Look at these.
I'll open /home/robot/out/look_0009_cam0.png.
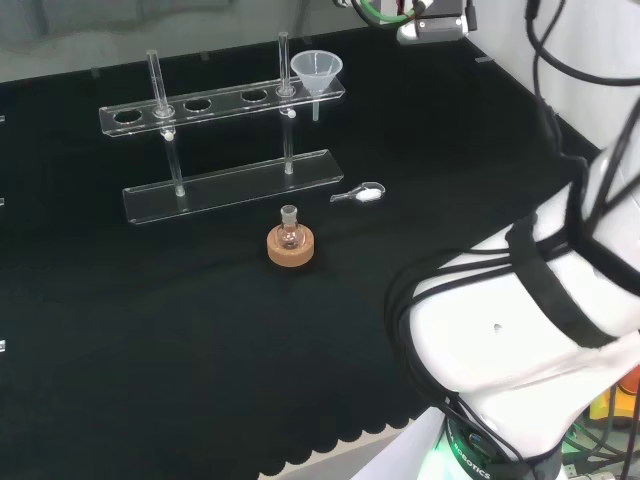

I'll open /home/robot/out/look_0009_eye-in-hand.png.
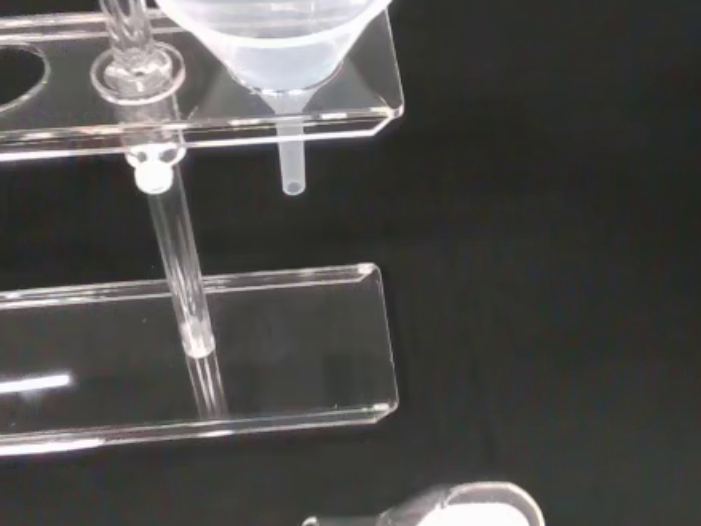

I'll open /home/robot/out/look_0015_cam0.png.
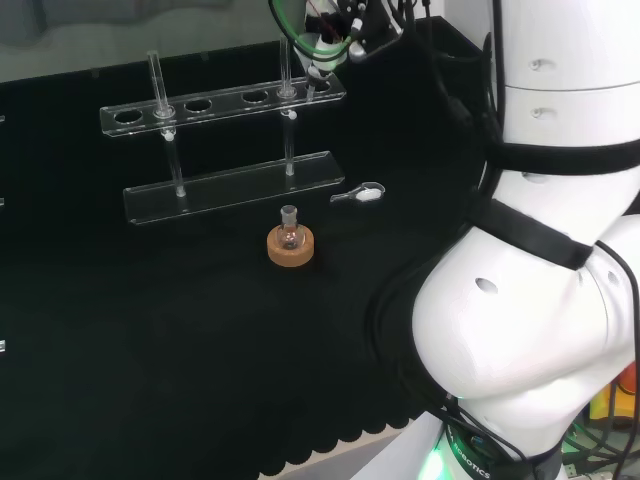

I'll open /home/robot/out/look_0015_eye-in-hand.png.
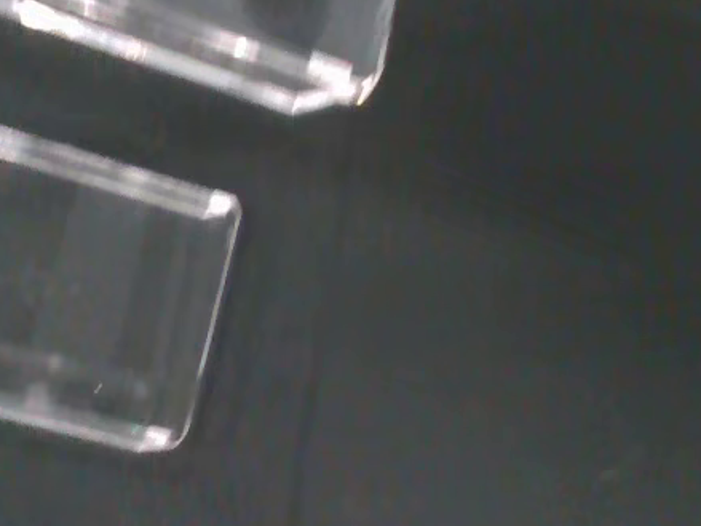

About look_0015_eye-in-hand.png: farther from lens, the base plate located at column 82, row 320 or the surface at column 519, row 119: The surface at column 519, row 119.
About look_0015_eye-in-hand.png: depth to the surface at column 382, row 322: 37.2 centimeters.
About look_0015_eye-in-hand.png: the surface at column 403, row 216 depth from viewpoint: 39.6 centimeters.
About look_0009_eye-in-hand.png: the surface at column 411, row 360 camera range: 50.4 centimeters.
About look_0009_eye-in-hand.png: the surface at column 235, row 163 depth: 60.7 centimeters.
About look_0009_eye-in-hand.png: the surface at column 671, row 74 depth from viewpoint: 65.9 centimeters.
